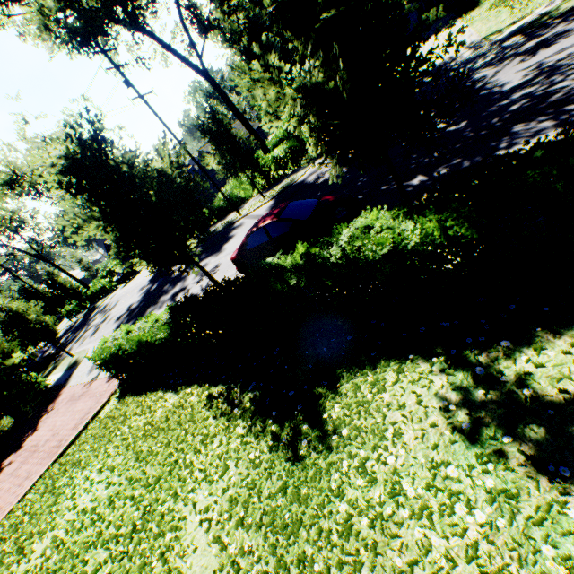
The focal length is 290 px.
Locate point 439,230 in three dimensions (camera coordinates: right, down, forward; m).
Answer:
(2.12, -0.78, 3.99)

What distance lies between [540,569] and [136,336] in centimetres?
961

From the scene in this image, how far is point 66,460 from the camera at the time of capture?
8742mm

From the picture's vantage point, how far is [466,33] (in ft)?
54.5

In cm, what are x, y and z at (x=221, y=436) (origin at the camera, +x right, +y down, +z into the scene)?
(-127, 287, 552)

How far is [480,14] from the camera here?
17438mm

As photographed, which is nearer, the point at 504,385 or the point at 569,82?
the point at 504,385

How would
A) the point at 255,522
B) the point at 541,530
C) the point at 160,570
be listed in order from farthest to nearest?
the point at 160,570 → the point at 255,522 → the point at 541,530

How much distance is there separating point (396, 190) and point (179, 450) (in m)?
9.17

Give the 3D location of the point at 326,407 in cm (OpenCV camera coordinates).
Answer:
(63, 191, 455)

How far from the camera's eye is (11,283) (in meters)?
60.3

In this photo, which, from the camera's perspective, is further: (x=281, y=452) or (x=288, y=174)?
(x=288, y=174)

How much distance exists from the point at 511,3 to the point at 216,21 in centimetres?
1774

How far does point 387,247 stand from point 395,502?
10.3 ft

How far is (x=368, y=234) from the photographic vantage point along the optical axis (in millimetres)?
4992

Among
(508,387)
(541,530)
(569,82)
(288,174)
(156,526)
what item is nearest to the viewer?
(541,530)

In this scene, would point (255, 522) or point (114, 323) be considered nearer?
point (255, 522)

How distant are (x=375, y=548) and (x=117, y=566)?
4233 millimetres

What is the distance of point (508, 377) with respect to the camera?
11.2 feet

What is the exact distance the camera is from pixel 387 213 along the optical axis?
4.69m

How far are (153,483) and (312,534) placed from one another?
3.76m

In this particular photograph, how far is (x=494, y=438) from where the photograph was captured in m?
2.98

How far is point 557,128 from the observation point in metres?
6.48
